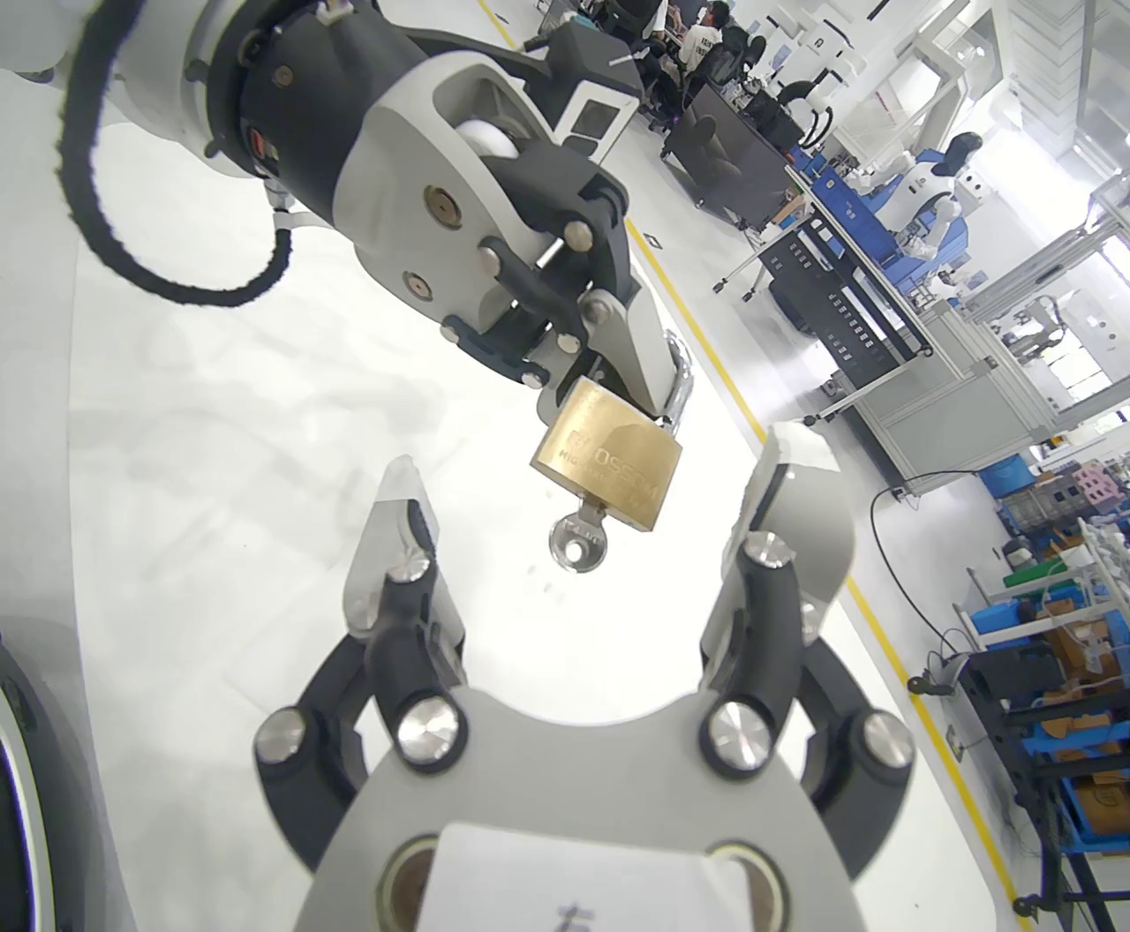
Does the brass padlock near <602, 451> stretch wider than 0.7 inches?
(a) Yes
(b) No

(a)

